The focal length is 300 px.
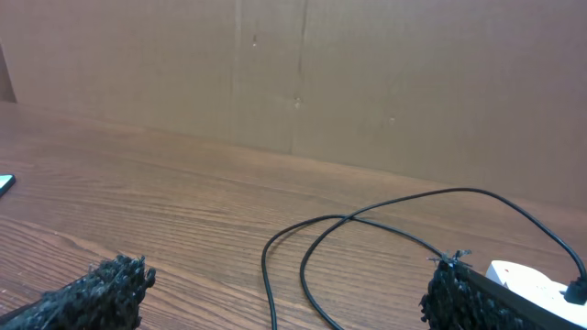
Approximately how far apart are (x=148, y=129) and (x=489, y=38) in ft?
2.40

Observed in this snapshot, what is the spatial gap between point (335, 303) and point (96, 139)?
0.62 metres

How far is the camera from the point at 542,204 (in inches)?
21.40

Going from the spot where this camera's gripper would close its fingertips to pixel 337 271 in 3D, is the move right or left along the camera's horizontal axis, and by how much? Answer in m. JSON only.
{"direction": "right", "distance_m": 0.055}

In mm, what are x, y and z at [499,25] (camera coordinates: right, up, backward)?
(337, 223, -476)

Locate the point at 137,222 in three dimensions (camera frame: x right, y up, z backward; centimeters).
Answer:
(-21.0, -8.1, -40.5)

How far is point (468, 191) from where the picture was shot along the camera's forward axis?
56.8cm

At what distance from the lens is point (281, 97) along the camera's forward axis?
0.63 metres

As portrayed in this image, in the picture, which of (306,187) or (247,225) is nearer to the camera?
(247,225)

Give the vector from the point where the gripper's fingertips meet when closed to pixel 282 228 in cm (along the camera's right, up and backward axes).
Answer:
(-1.3, -5.7, -32.3)

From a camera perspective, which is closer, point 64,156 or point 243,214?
point 243,214

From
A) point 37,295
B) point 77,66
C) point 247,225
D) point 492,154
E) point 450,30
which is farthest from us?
point 77,66

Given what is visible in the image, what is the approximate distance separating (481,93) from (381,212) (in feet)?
0.92

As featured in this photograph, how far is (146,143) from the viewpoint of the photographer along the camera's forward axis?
65.2 centimetres

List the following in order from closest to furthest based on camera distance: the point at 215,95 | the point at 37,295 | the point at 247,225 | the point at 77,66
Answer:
the point at 37,295, the point at 247,225, the point at 215,95, the point at 77,66

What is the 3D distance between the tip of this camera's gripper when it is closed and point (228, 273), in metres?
0.27

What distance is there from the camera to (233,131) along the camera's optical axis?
2.253ft

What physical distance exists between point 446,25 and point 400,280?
0.42m

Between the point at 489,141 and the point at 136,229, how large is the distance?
0.60 metres

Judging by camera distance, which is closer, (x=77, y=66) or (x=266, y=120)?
(x=266, y=120)

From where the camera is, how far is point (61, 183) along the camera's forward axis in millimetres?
476

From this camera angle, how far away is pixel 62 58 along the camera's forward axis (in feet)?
2.44

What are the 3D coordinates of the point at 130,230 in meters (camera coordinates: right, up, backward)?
(-0.210, -0.088, -0.388)

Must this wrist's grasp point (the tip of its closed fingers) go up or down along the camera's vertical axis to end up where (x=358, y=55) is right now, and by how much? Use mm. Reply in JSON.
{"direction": "up", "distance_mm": 237}

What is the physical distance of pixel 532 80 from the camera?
1.611 feet

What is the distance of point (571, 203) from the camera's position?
54.4 cm

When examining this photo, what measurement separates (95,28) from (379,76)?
0.65 metres
